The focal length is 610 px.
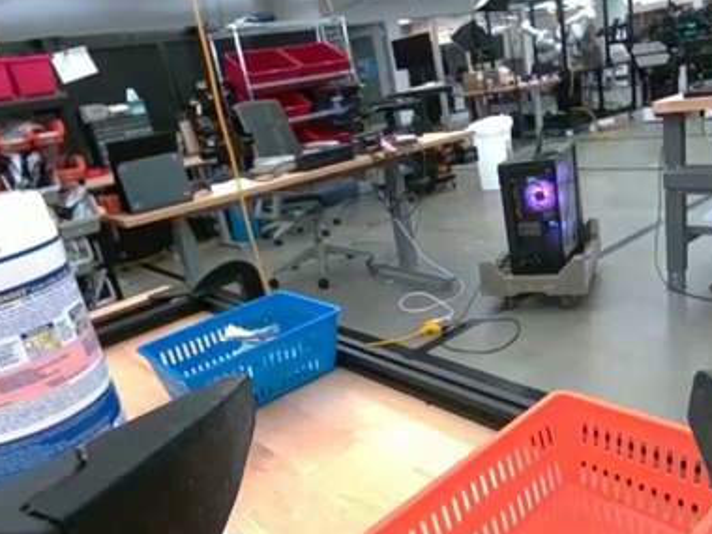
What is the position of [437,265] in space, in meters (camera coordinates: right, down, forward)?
(0.435, -0.008, 3.157)

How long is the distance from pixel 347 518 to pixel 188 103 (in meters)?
3.828

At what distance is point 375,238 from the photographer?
3841mm

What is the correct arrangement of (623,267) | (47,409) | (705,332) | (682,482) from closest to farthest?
1. (682,482)
2. (47,409)
3. (705,332)
4. (623,267)

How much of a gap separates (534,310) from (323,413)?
6.862ft

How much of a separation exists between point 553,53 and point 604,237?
76.11 inches

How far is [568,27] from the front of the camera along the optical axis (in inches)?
167.94

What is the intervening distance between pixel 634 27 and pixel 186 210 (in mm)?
3364

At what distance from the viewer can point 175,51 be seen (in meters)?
3.817

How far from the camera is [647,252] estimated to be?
2.771 metres

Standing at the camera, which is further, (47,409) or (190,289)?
(190,289)

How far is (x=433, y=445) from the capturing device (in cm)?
40.9

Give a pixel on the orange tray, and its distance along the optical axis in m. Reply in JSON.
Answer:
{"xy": [548, 503], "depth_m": 0.327}

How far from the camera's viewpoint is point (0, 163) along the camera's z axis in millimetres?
2005

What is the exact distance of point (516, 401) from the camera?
407mm

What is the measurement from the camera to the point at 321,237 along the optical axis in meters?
3.756

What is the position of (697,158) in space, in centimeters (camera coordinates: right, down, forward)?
(159.2, -50.7, 268.8)

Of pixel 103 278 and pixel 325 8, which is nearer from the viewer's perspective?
pixel 103 278
